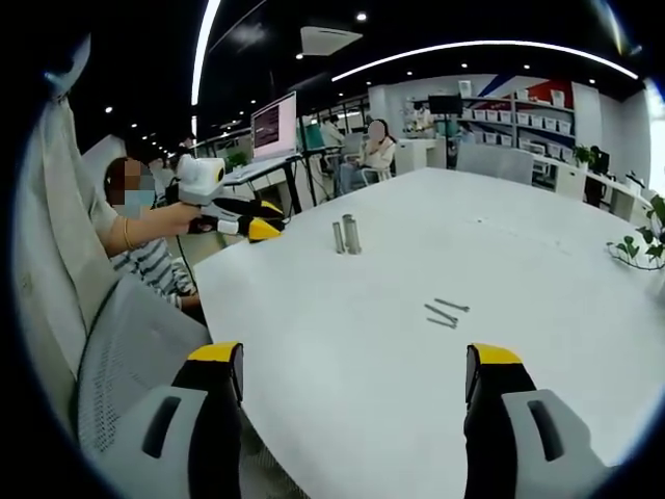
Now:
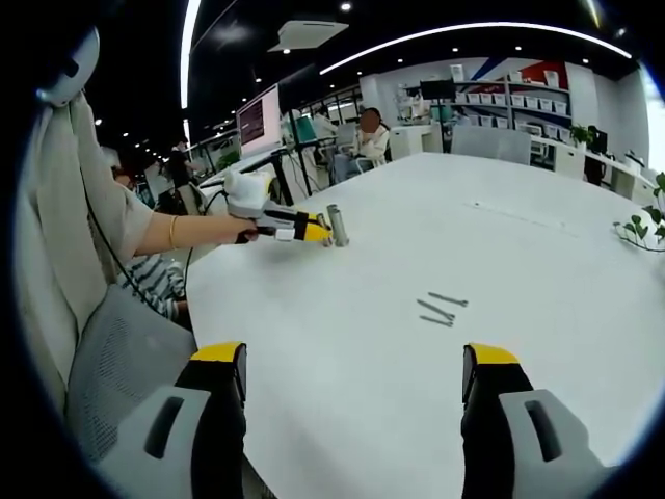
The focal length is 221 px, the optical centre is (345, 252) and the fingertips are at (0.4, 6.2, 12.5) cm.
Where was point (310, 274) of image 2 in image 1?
[320, 278]
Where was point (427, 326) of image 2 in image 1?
[433, 328]
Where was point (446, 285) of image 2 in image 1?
[450, 291]
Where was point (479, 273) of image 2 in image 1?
[480, 284]
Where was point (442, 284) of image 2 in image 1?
[446, 290]
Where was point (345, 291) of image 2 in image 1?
[358, 295]
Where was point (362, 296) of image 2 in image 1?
[373, 300]
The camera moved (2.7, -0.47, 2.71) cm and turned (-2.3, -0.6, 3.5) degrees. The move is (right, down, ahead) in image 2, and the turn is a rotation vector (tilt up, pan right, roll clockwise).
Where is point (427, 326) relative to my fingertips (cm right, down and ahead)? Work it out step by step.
Match in image 1: (433, 328)
Lens distortion: too large to triangulate
Estimated depth ≈ 22.1 cm
Right of the camera ≈ 9.1 cm
Down from the camera ≈ 8.1 cm
Offset = (right, down, depth) - fingertips = (9.1, 8.1, 22.1) - (0.4, 6.2, 12.5) = (8.7, 1.9, 9.6) cm
Between the fingers? no
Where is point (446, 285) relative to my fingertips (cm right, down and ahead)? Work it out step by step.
Match in image 1: (450, 291)
Lens distortion: small
With the camera's turn undone = (450, 291) rotated by (2.3, 0.6, -3.5) degrees = (454, 276)
Parallax in y = 276 - 285 = -9 px, too small to triangulate
Estimated depth ≈ 26.5 cm
Right of the camera ≈ 13.2 cm
Down from the camera ≈ 4.3 cm
Offset = (right, down, depth) - fingertips = (13.2, 4.3, 26.5) - (0.4, 6.2, 12.5) = (12.8, -1.9, 14.0) cm
Between the fingers? no
